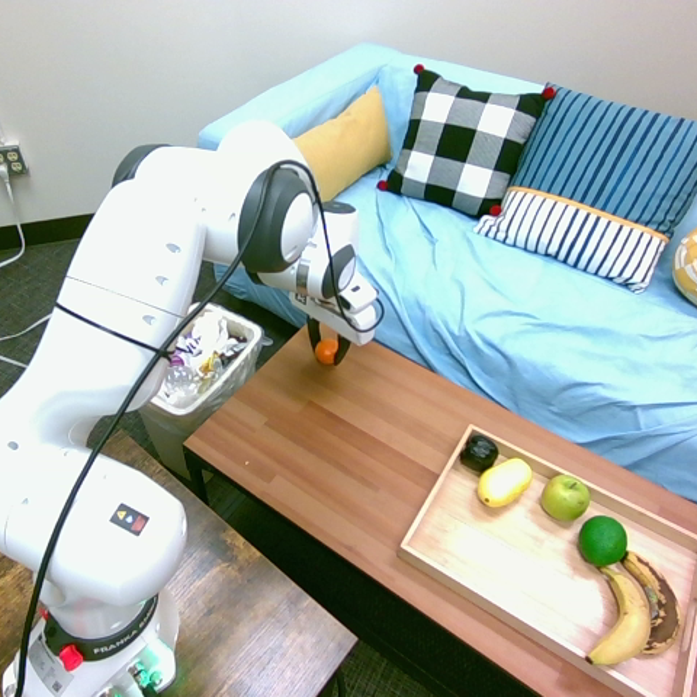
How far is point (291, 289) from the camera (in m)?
0.984
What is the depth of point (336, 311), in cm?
110.5
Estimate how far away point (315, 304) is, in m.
1.141
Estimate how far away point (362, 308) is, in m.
1.048
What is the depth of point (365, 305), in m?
1.049
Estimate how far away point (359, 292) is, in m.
1.053
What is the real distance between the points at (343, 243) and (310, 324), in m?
0.271
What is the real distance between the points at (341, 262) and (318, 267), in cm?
4.0
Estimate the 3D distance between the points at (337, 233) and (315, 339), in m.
0.310
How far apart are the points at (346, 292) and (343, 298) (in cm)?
1.3
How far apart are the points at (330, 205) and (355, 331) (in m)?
0.240
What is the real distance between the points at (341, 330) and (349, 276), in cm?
16.2
